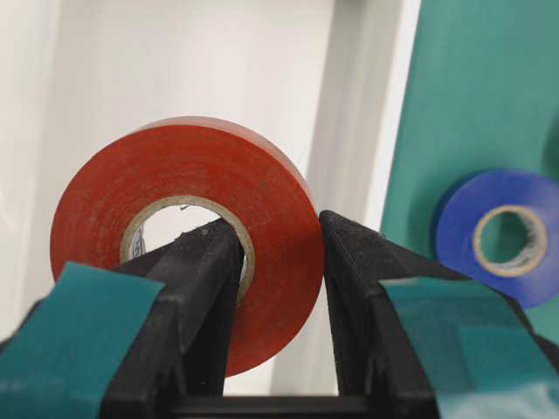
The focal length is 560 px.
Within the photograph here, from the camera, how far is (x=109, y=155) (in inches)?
5.41

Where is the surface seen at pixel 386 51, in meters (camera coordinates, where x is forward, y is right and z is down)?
(0.285, 0.059, -0.080)

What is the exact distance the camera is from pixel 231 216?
0.467ft

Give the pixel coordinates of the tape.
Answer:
(188,226)

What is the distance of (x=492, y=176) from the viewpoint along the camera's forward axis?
290 mm

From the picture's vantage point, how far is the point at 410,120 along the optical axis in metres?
0.31

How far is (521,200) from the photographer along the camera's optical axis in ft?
0.95

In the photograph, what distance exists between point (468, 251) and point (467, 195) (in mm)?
30

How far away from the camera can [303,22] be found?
1.016 feet

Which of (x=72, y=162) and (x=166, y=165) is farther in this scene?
(x=72, y=162)

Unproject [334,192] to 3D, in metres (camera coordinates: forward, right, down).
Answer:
(0.314, 0.036, -0.008)

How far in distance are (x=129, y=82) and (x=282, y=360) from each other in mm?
185

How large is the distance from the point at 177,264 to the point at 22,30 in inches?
10.34

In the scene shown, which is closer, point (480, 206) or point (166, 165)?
point (166, 165)

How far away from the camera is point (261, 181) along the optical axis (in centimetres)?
13.9

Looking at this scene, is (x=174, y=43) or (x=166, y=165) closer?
(x=166, y=165)

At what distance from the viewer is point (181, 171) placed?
13.9 centimetres

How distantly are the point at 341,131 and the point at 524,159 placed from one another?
102 millimetres
